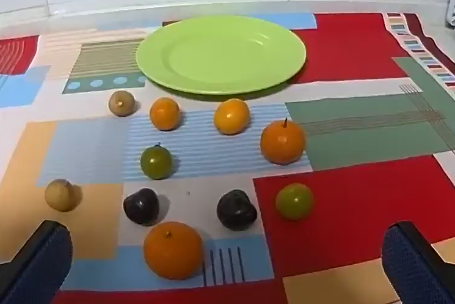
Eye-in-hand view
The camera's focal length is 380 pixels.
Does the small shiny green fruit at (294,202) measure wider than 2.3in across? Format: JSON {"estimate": false}
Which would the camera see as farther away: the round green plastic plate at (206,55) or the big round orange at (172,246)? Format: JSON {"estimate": "round green plastic plate"}
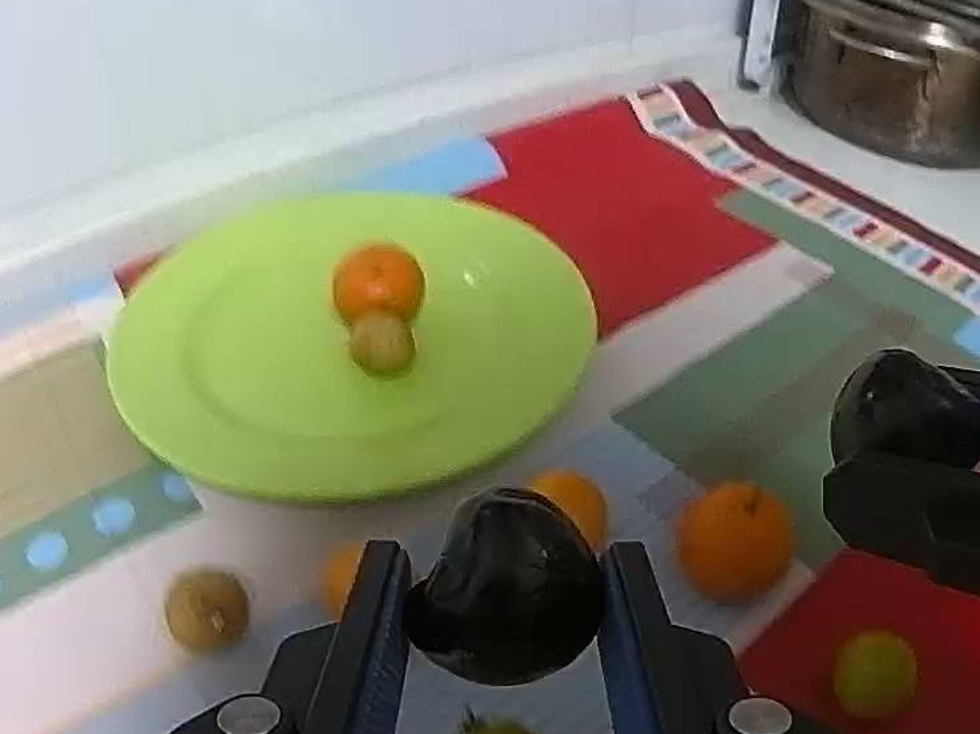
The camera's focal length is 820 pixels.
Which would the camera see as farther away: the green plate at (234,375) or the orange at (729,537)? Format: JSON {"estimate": "green plate"}
